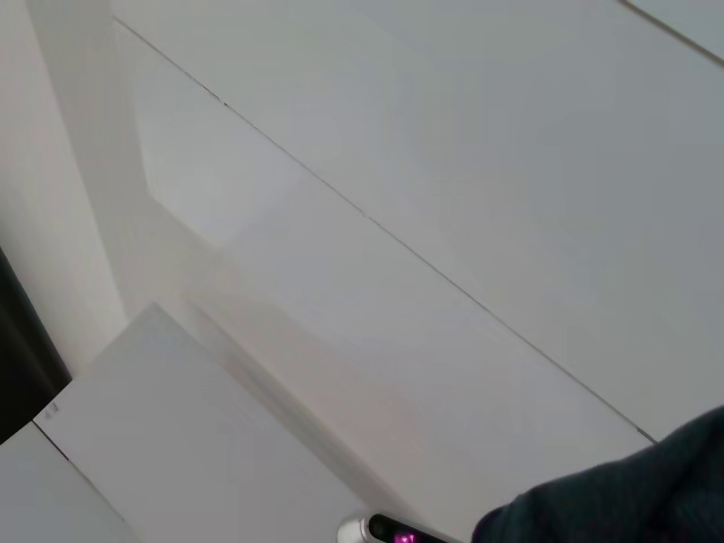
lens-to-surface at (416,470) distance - 1.217m
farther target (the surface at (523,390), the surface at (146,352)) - the surface at (146,352)
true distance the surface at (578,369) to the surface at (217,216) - 0.609m
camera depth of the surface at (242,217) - 1.014m
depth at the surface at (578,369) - 0.704m
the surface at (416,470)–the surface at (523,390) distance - 0.476m
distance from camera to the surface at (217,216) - 1.069m
